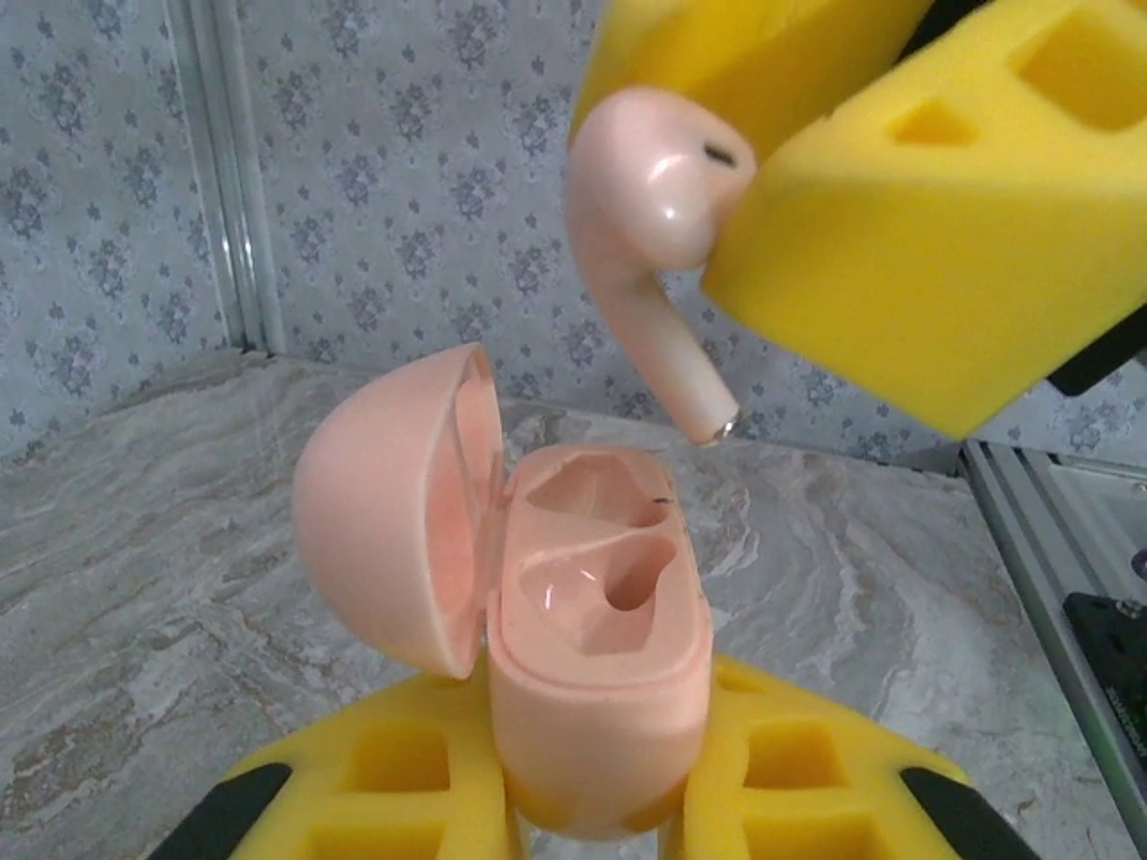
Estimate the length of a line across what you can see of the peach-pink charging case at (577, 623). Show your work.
Actual size ≈ 4.6 cm
Edges: (360, 391), (698, 752)
Apparent size = √((698 - 360)² + (752 - 391)²) = 495 px
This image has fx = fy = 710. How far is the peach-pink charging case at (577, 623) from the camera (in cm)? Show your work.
Depth = focal length × actual size / apparent size = 710 × 4.6 / 495 = 6.6 cm
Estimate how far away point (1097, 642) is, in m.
0.411
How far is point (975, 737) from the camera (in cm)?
36.1
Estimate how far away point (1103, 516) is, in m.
0.547
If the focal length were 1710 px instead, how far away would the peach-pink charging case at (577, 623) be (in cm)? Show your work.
Depth = focal length × actual size / apparent size = 1710 × 4.6 / 495 = 15.9 cm
